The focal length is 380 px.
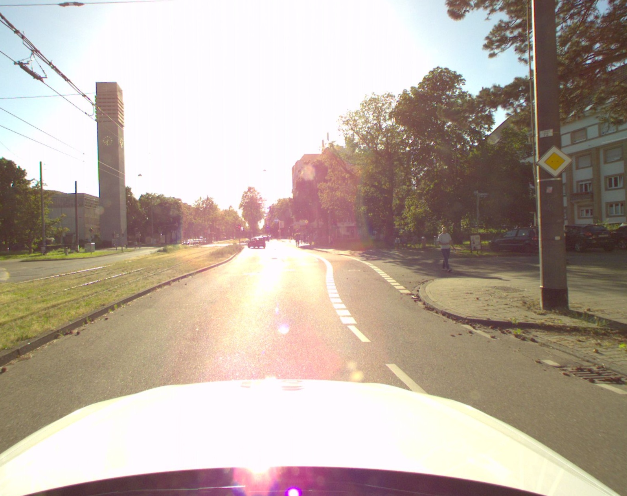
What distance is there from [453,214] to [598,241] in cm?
885

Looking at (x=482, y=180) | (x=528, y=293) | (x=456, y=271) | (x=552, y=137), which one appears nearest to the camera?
(x=528, y=293)

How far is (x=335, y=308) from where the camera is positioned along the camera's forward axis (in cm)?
832

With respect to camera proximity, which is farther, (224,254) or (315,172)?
(315,172)

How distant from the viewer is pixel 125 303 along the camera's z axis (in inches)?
340

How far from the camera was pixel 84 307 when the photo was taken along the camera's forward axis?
25.2 feet

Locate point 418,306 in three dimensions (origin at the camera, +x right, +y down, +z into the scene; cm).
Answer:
(220, 123, 872)

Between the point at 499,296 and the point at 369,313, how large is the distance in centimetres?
318

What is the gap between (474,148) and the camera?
34637 mm

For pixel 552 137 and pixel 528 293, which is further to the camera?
pixel 552 137

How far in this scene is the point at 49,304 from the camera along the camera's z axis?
7.69 m

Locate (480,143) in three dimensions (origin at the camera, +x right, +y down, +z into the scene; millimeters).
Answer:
(13928, -8864, 34348)

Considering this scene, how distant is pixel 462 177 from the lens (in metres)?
34.4

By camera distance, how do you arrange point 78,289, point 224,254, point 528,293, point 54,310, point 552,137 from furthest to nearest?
point 552,137 > point 224,254 > point 78,289 > point 528,293 > point 54,310

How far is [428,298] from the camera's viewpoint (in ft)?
30.0

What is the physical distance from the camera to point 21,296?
9.17 metres

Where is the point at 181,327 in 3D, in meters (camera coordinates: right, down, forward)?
(-2.27, 1.33, 6.28)

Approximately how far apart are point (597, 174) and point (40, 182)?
7179 cm

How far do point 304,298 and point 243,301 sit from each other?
4.97ft

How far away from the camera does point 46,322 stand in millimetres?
6054

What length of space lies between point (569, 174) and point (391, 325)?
57420 mm

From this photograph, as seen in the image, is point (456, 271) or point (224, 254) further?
point (224, 254)

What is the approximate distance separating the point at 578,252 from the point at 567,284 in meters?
15.6
